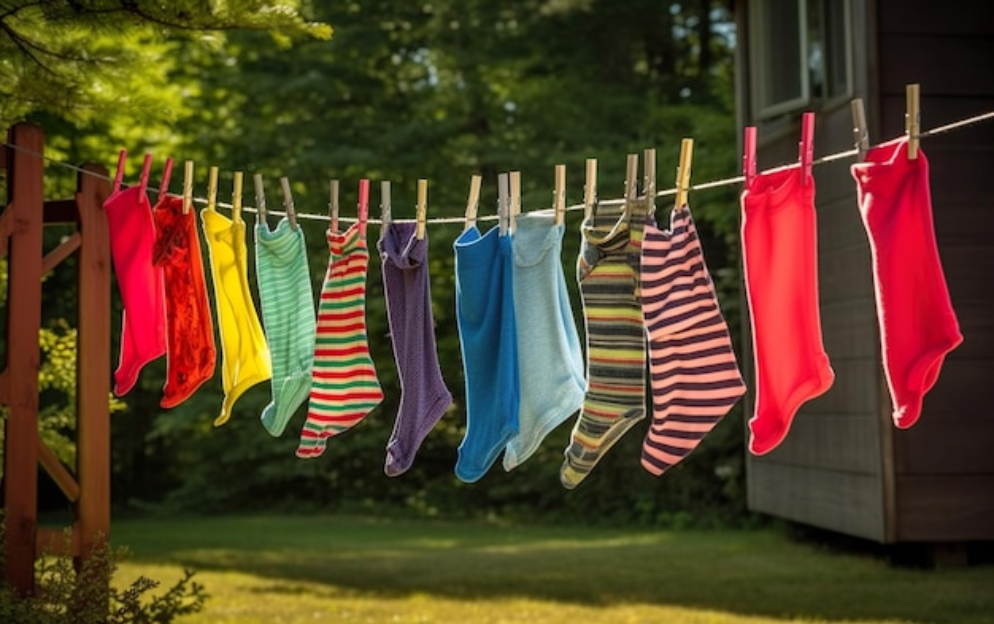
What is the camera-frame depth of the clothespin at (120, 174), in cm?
453.5
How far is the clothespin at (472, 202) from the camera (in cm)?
388.8
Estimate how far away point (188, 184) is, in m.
4.387
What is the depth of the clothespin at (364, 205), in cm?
415.6
